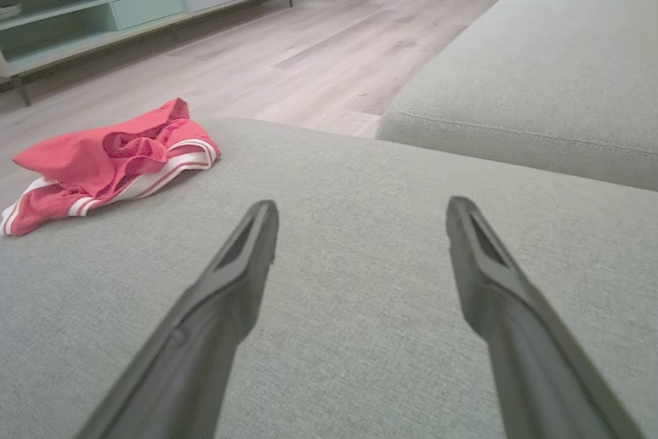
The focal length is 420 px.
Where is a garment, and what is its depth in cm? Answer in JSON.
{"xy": [110, 165], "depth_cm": 42.9}
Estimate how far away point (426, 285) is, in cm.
29.2
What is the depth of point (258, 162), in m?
0.48
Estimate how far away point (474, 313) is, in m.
0.09
